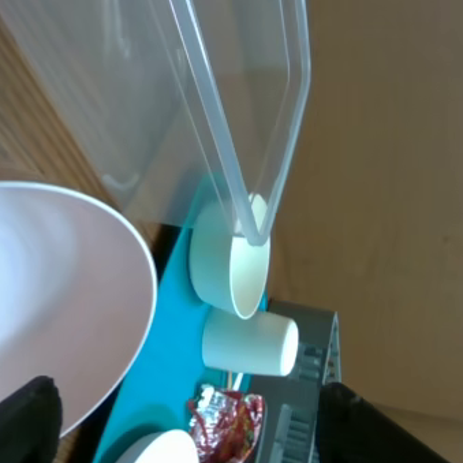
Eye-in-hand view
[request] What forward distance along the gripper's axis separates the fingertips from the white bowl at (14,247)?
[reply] About 9.4 centimetres.
